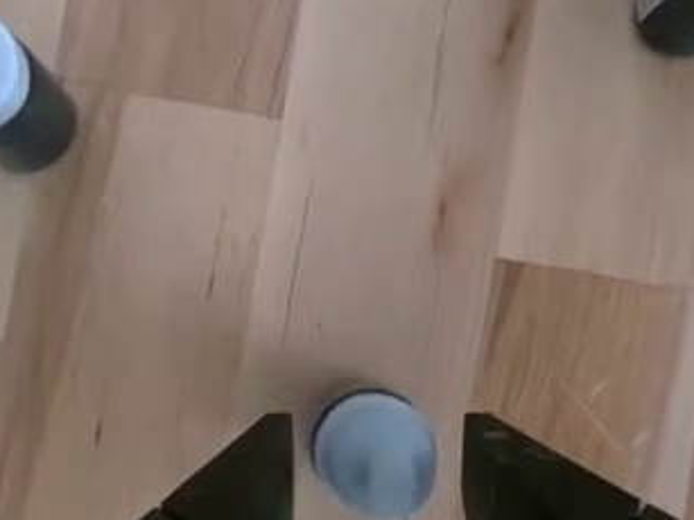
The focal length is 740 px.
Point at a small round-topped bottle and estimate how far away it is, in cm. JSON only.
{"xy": [374, 455], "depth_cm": 10.4}
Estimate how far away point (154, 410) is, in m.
0.135
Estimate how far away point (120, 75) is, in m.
0.137
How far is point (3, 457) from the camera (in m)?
0.134
